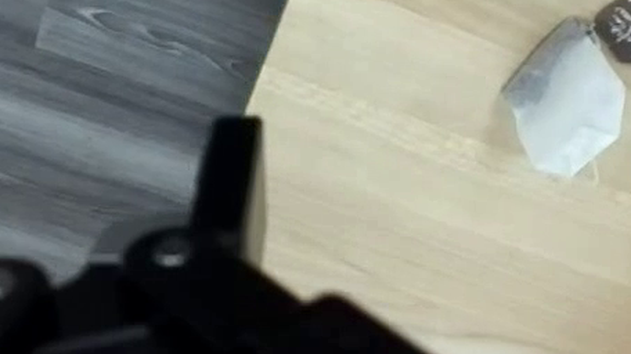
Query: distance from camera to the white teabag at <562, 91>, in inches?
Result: 14.3
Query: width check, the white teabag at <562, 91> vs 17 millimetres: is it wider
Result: Yes.
